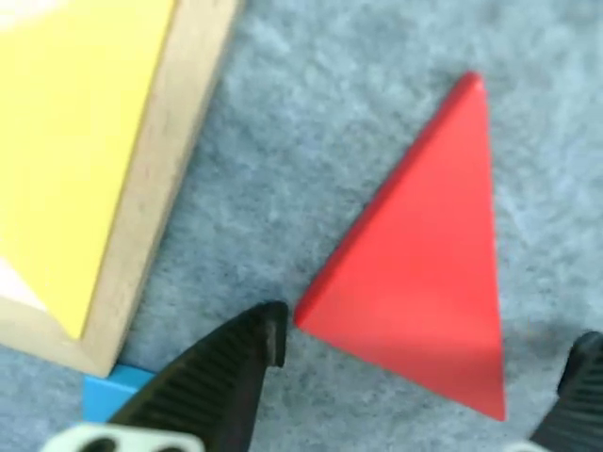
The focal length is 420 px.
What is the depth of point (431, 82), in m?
0.083
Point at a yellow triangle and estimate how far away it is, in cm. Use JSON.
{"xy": [78, 58], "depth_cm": 7.6}
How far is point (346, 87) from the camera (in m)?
0.085
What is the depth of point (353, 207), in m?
0.098
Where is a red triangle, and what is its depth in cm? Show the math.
Location: (402, 297)
Endpoints: (330, 256), (494, 245)
Size in pixels = √((494 − 330)² + (256 − 245)²) = 164 px
Real size ≈ 3.7 cm
Distance = focal length × real size / size in pixels = 420 × 3.7 / 164 = 9.5 cm
